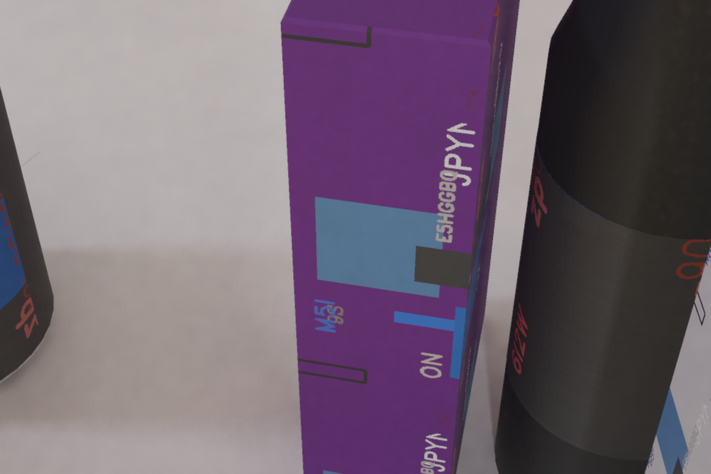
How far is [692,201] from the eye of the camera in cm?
22.9

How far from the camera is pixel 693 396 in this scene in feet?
0.624

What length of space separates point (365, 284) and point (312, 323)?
0.064 ft

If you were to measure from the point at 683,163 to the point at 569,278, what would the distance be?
0.045 metres

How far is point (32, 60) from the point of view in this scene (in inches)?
19.10

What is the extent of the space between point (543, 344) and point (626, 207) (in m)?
0.054

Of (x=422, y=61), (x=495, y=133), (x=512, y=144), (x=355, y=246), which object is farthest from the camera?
(x=512, y=144)

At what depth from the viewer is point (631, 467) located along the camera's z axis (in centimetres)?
28.9

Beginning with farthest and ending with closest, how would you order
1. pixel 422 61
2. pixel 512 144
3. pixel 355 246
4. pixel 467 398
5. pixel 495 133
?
pixel 512 144 → pixel 467 398 → pixel 495 133 → pixel 355 246 → pixel 422 61

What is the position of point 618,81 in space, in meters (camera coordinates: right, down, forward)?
(0.051, -0.030, 0.223)

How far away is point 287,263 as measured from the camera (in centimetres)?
39.5

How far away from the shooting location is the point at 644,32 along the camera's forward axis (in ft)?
0.711

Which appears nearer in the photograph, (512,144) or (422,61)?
(422,61)

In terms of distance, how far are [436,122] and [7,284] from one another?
6.66 inches

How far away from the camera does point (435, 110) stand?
21.6 cm

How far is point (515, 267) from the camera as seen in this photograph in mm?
394

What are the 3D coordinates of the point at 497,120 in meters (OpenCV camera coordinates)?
(0.033, -0.027, 0.268)

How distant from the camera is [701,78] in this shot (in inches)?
8.46

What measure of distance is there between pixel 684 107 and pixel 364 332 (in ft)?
0.290

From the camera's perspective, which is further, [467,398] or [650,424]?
[467,398]

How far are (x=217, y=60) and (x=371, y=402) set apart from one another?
0.244 meters

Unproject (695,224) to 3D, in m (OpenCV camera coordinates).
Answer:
(0.069, -0.002, 0.233)

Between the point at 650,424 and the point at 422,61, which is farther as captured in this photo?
the point at 650,424
